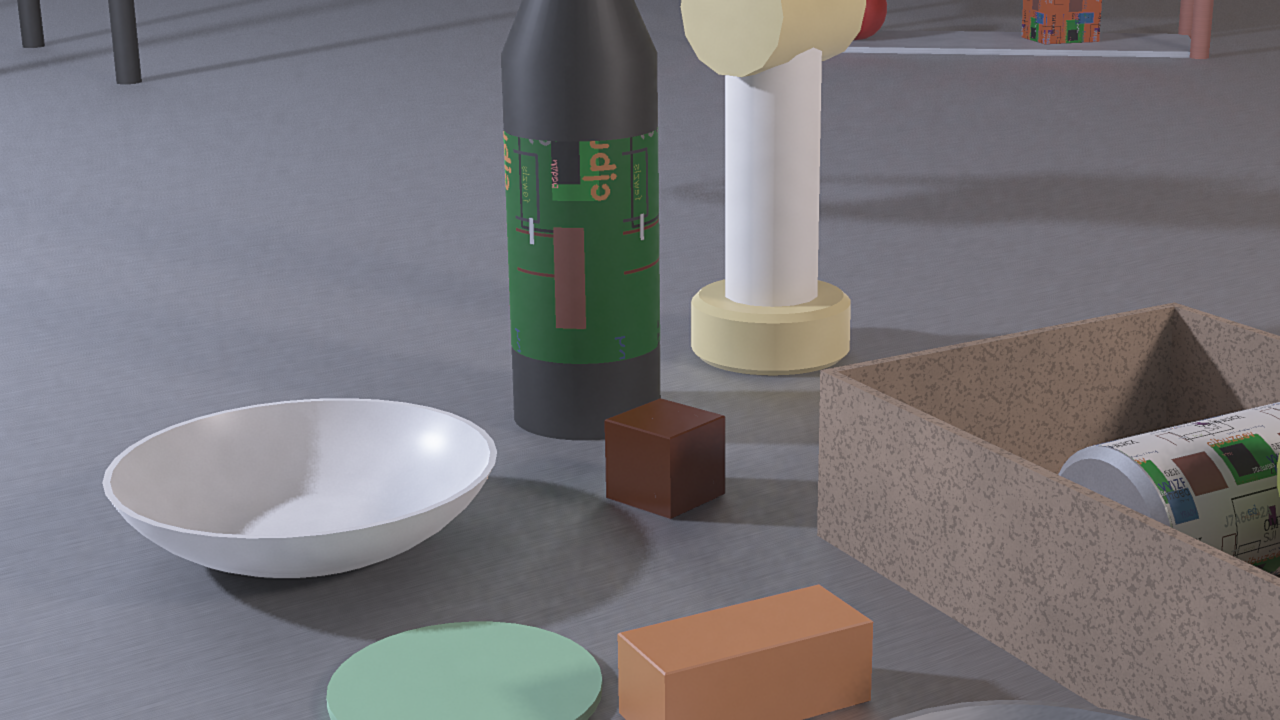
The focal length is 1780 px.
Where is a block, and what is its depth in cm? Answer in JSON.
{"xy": [749, 661], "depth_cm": 59.8}
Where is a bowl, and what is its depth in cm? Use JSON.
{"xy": [301, 484], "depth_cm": 81.5}
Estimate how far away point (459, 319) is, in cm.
109.1
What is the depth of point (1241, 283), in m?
1.146
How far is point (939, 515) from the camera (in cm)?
68.7
